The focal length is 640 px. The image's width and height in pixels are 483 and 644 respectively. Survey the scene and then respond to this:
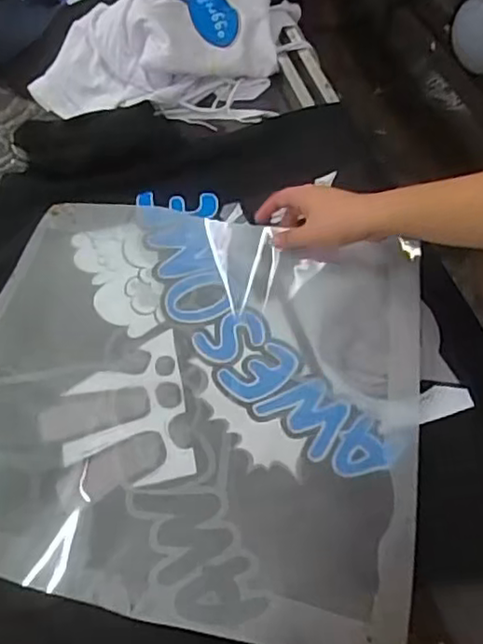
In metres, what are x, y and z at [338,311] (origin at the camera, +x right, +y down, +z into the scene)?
(0.101, -0.012, 0.687)

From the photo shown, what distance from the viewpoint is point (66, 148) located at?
2.665 ft

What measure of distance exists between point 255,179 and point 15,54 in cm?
44.3

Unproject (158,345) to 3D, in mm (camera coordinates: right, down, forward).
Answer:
(-90, 24, 692)

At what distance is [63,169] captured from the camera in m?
0.812

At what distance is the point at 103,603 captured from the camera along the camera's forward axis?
0.542m

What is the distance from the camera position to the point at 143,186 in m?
0.856

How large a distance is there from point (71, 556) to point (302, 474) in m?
0.216

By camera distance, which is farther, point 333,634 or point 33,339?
point 33,339

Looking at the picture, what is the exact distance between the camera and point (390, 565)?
22.11 inches

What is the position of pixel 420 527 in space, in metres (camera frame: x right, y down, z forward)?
(0.149, 0.171, 0.579)

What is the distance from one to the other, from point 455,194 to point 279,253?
0.205 meters

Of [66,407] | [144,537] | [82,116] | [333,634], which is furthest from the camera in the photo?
[82,116]

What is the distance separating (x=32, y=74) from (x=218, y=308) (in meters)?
0.514

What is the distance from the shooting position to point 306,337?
2.236 feet

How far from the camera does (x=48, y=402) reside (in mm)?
647

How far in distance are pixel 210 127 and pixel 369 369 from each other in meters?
0.416

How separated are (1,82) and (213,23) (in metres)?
0.342

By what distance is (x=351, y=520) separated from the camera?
585 mm

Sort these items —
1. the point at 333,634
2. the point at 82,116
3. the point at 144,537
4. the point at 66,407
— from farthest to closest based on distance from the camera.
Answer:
the point at 82,116 → the point at 66,407 → the point at 144,537 → the point at 333,634

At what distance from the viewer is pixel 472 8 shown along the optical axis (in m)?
2.002

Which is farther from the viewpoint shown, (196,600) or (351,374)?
(351,374)

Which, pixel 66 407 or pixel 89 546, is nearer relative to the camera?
pixel 89 546
